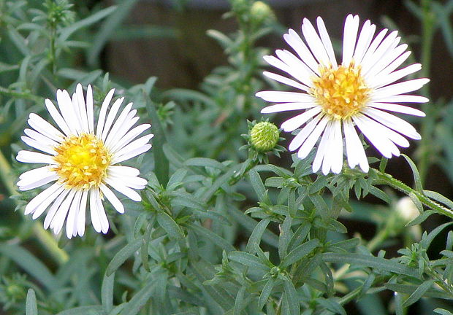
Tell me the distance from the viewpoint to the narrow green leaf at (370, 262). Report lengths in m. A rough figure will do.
0.16 m.
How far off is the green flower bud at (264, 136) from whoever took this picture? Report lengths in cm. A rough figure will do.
Roughly 16 cm from the viewpoint.
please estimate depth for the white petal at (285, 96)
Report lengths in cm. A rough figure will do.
16 cm, roughly.
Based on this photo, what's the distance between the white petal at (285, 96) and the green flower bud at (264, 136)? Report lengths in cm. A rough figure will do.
About 1 cm apart.
